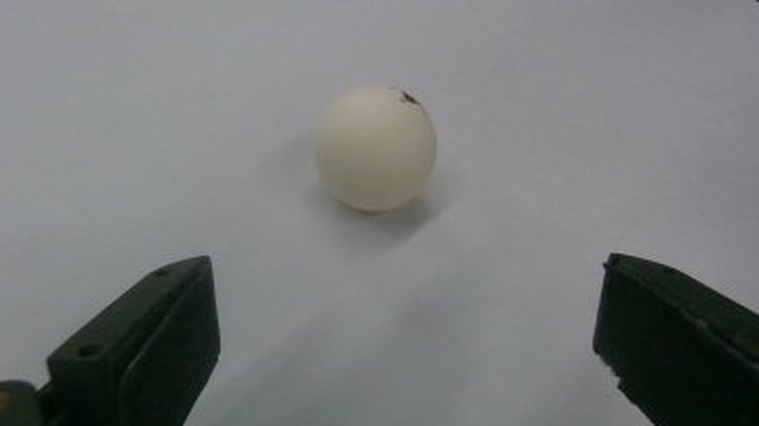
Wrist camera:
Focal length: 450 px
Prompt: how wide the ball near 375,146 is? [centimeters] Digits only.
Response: 3.7

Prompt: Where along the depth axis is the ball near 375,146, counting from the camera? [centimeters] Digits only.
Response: 13.0

